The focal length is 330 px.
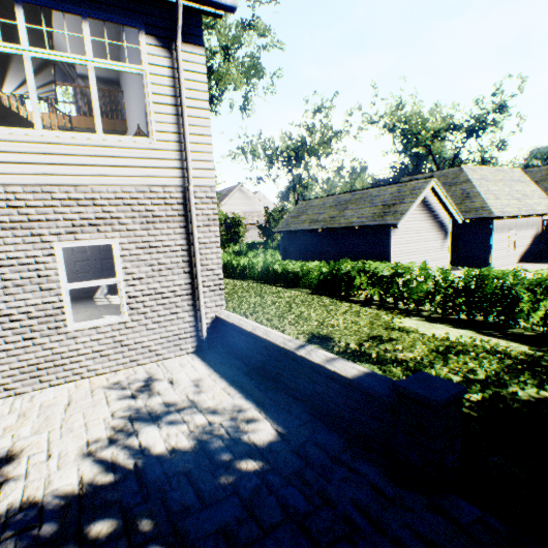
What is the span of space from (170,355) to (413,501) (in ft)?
16.8

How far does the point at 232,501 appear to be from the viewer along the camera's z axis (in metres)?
3.03

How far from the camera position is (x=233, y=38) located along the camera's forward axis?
23849 mm

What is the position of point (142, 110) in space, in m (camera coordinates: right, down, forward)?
(-4.29, -5.25, 10.66)

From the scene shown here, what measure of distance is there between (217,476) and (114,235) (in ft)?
15.0

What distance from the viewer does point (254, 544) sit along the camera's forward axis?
2.60 m

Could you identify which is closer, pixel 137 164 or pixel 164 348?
pixel 137 164

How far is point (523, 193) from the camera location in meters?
28.7

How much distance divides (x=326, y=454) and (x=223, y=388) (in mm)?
2201

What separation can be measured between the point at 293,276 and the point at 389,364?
45.4 feet

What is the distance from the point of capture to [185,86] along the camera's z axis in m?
6.57

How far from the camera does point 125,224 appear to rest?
6119 mm

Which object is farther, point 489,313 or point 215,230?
point 489,313

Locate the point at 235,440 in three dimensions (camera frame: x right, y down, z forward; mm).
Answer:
(-489, 2067, 3955)

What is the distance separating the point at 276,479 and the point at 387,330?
6889 millimetres

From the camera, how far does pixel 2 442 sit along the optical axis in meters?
4.03

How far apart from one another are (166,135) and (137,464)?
18.6ft

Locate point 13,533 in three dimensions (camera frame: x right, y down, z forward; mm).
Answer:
(-2338, 2329, 2698)

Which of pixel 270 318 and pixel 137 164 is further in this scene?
pixel 270 318

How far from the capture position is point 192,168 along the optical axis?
6757mm

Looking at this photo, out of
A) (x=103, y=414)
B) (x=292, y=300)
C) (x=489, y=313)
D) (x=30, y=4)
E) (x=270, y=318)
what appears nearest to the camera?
(x=103, y=414)

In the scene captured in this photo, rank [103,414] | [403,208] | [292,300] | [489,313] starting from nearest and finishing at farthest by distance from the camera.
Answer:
[103,414], [489,313], [292,300], [403,208]

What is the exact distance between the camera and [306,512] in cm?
291
